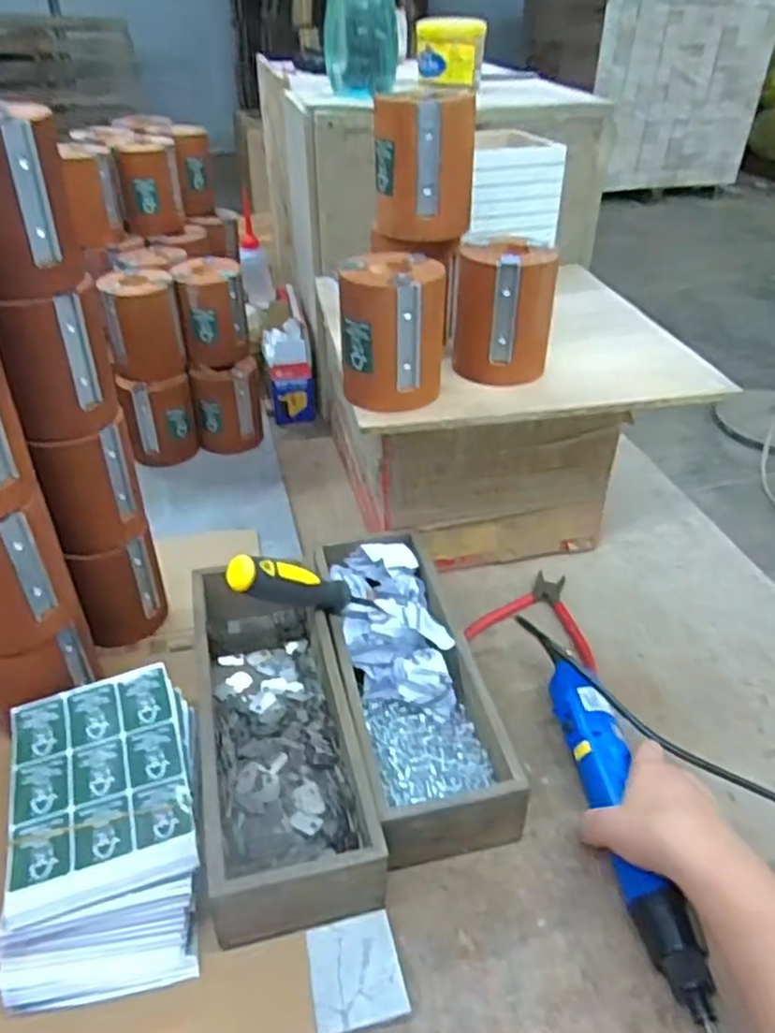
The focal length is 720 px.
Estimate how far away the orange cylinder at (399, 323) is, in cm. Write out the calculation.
Edge pixels: (392, 252), (392, 413)
Real span ≈ 12.3 cm
Span in pixels = 413 - 252 = 161 px
Depth = focal length × real span / span in pixels = 720 × 12.3 / 161 = 55.0 cm
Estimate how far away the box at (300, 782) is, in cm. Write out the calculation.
Edge pixels: (214, 568), (252, 943)
Real span ≈ 27.4 cm
Span in pixels = √((252 - 214)² + (943 - 568)²) = 377 px
Depth = focal length × real span / span in pixels = 720 × 27.4 / 377 = 52.3 cm
